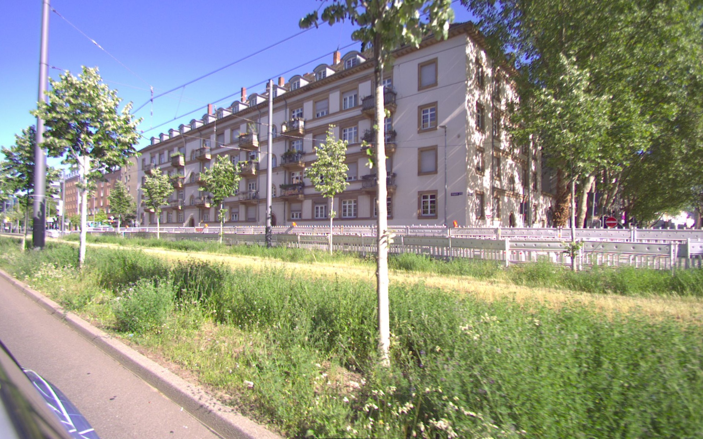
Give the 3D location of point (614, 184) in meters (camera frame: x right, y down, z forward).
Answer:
(22.38, -2.77, 30.42)

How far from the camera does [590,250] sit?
36.6ft

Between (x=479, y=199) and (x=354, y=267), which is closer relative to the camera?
(x=354, y=267)

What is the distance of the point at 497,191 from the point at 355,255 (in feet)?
56.0

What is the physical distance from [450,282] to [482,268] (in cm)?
184

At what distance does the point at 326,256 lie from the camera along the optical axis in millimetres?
16657

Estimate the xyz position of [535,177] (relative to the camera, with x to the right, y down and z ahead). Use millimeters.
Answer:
(19608, -4071, 37800)

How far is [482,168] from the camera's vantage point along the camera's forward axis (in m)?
27.2

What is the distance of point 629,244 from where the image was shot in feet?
34.6

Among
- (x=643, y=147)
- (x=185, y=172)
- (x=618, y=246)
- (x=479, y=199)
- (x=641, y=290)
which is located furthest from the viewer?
(x=185, y=172)

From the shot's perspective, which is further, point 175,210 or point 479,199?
point 175,210

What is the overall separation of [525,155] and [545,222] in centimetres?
946

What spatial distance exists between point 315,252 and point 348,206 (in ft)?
45.0

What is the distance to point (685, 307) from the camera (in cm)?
686

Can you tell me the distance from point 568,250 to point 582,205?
56.9 feet

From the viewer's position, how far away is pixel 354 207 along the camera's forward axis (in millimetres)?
32216

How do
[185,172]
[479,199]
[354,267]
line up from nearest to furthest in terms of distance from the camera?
[354,267] < [479,199] < [185,172]

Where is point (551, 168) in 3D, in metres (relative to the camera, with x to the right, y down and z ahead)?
(22.99, -5.46, 40.82)

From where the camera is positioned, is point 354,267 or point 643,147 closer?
point 354,267

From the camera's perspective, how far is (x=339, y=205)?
3267 centimetres

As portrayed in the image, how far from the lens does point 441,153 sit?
26124 mm

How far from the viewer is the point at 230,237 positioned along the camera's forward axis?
24.5m

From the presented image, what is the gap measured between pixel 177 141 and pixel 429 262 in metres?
52.7
